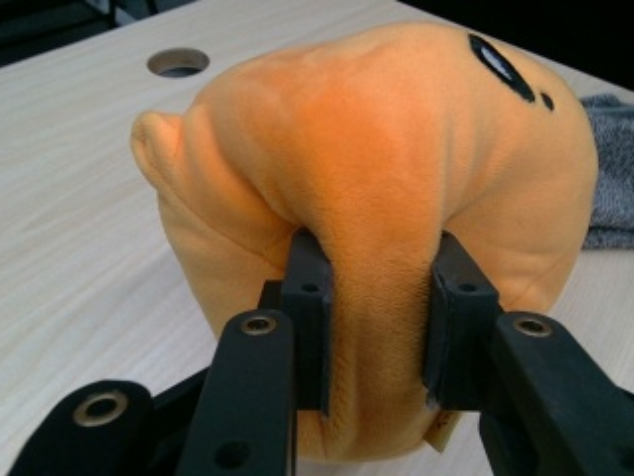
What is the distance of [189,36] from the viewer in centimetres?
38.7

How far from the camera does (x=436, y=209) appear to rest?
86 mm

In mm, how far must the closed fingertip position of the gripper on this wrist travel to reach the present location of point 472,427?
111

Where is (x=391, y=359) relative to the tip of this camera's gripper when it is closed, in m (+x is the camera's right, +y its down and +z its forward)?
(0.002, 0.018, -0.022)

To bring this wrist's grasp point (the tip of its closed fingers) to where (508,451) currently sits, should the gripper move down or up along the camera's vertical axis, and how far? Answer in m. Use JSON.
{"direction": "down", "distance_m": 0.026}

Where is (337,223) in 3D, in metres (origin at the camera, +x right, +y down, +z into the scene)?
(0.004, -0.003, 0.085)

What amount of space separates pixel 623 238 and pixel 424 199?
223 millimetres

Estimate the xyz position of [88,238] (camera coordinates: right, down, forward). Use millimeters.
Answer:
(-122, 1, 234)

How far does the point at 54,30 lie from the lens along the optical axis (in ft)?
4.55

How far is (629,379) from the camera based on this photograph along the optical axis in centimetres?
19.5

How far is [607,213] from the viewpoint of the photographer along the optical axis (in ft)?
0.78

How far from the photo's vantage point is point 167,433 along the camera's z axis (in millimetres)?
65

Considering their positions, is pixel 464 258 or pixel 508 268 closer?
pixel 464 258

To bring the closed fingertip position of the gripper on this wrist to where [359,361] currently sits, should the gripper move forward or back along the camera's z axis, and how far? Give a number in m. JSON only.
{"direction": "back", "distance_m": 0.021}

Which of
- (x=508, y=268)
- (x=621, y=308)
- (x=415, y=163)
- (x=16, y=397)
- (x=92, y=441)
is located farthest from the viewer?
(x=621, y=308)

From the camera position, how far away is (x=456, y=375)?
78 mm

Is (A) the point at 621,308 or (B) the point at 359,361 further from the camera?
(A) the point at 621,308

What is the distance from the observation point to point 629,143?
262 millimetres

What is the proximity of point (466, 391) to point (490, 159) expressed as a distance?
5.1 centimetres

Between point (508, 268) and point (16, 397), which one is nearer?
point (508, 268)

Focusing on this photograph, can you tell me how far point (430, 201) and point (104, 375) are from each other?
16.6 centimetres

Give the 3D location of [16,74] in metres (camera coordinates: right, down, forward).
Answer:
(-0.228, -0.124, 0.334)

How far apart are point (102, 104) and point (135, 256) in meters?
0.15

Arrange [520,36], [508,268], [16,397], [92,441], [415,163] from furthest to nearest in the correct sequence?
[520,36] > [16,397] > [508,268] > [415,163] > [92,441]

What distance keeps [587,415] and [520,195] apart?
0.07 m

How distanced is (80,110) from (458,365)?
32.1 centimetres

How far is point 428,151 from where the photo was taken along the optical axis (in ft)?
0.27
